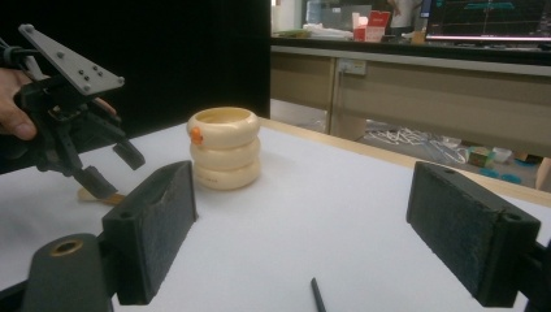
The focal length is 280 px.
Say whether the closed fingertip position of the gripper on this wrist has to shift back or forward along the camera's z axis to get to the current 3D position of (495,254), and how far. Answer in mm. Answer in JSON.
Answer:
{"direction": "back", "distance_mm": 44}

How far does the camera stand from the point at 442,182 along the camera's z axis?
0.08 metres

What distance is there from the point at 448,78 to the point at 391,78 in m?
0.29

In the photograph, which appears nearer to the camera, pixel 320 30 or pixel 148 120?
pixel 148 120

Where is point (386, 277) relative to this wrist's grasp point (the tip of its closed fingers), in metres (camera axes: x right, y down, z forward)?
(0.097, 0.108, 0.154)

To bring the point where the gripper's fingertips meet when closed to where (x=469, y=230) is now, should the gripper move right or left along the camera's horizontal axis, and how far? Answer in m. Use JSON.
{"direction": "right", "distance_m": 0.043}

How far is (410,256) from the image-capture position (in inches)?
11.43

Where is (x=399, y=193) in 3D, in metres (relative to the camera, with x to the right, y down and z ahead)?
(0.177, 0.052, 0.401)

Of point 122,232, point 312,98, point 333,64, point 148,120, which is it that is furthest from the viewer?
point 312,98

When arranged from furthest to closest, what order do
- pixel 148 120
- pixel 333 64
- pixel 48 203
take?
pixel 333 64 → pixel 148 120 → pixel 48 203

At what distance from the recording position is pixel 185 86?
1372 mm

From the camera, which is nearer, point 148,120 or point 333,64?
point 148,120

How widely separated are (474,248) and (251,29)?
1.53m

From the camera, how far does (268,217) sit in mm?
350

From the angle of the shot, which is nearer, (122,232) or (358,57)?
(122,232)

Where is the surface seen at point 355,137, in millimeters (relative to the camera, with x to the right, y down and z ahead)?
(659, -161, 2318)

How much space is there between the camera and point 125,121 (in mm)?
1149

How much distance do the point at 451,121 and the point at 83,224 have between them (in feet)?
5.49

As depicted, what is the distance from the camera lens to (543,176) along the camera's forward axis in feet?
4.99

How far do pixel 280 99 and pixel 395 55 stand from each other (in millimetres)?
922

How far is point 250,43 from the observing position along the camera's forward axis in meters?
1.48

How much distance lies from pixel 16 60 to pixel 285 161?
14.24 inches

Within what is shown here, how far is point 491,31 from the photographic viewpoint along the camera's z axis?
1593 mm

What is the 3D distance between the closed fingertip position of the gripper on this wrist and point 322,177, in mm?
337

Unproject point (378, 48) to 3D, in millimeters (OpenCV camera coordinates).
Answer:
(569, -593, 1545)

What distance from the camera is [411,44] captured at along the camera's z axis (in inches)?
56.66

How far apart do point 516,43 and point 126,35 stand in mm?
1959
